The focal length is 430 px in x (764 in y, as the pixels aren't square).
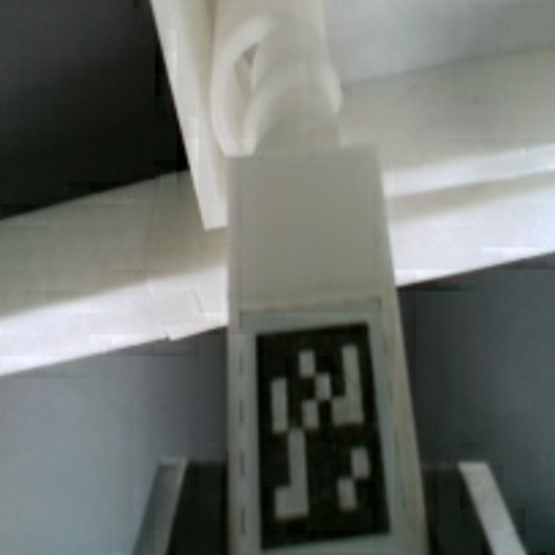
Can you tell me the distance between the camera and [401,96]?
150mm

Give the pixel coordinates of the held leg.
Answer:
(319,374)

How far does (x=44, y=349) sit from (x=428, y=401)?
20.4 cm

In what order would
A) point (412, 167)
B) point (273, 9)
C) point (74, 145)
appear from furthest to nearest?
point (74, 145), point (412, 167), point (273, 9)

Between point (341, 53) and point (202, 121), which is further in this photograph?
point (341, 53)

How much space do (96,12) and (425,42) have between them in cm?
11.1

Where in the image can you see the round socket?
(259, 80)

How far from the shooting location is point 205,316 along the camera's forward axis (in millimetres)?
161

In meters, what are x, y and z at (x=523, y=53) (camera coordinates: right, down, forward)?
(0.085, -0.044, 0.146)

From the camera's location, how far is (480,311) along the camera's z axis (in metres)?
0.220

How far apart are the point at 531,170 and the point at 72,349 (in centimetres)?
16.8

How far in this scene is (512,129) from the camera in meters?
0.136

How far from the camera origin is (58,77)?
0.501ft

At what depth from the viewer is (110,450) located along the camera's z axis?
0.278 m

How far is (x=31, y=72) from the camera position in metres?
0.152

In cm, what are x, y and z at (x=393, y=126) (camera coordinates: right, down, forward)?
(4.0, -2.9, 14.6)

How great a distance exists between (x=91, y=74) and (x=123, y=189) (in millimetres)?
27

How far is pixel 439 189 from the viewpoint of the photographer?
0.463 ft

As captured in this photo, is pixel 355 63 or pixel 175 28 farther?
pixel 355 63
